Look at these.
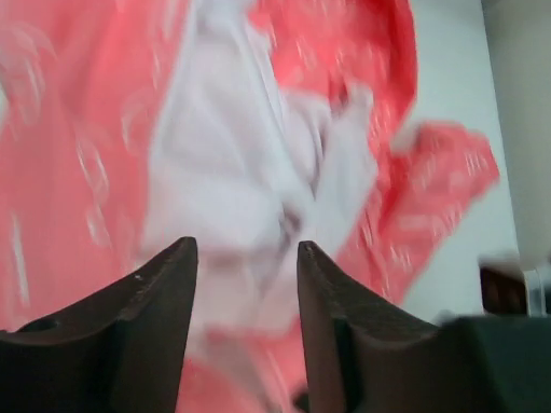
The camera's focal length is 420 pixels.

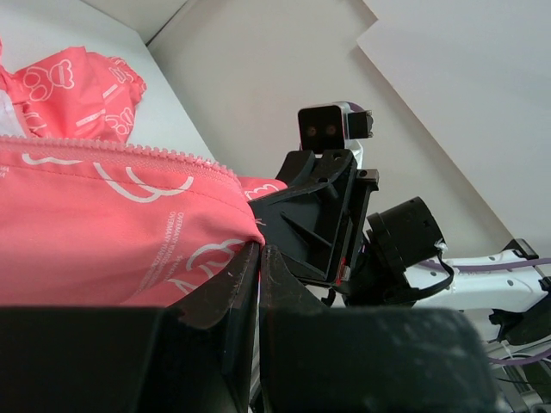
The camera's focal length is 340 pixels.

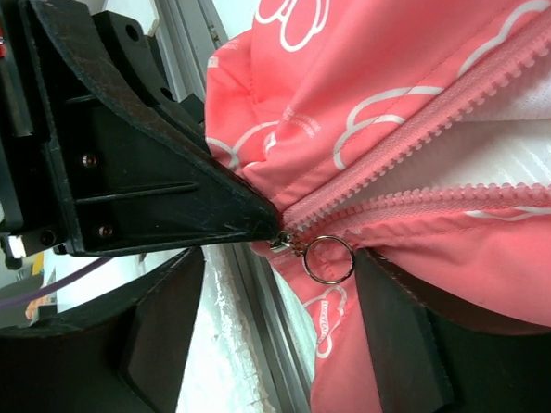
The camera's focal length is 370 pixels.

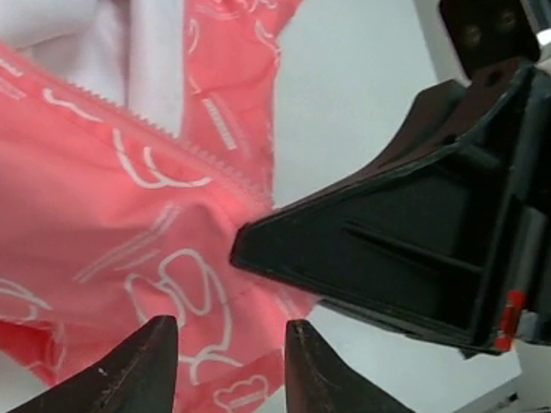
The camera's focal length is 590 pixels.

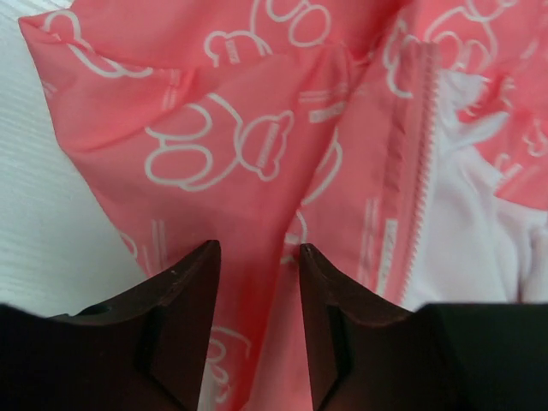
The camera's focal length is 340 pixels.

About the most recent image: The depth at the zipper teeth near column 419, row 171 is 14.6 cm.
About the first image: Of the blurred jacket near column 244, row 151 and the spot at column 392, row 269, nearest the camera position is the blurred jacket near column 244, row 151.
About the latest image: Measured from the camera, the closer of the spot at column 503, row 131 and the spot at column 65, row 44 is the spot at column 65, row 44.
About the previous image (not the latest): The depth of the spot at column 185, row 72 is 38.3 cm.
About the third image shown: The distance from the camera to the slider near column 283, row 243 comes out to 14.3 cm.
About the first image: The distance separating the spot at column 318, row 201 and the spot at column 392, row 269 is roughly 11.2 cm.
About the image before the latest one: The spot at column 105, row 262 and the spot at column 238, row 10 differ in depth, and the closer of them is the spot at column 105, row 262.
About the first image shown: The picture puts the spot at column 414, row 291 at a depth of 50.4 cm.
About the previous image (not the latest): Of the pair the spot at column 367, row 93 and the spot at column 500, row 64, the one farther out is the spot at column 367, row 93.
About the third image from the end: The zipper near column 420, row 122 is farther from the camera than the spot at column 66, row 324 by 3.3 cm.
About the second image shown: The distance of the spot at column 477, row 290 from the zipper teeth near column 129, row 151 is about 40.0 cm.
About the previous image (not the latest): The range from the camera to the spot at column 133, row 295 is 19.0 cm.
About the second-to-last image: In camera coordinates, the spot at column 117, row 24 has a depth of 37.8 cm.
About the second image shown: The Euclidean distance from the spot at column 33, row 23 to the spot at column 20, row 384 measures 66.0 cm.
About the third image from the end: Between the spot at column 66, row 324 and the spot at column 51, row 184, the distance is 8.6 cm.
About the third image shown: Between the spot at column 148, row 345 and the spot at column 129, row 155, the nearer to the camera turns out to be the spot at column 148, row 345.
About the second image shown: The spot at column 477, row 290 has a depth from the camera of 37.9 cm.
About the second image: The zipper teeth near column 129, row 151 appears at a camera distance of 12.4 cm.
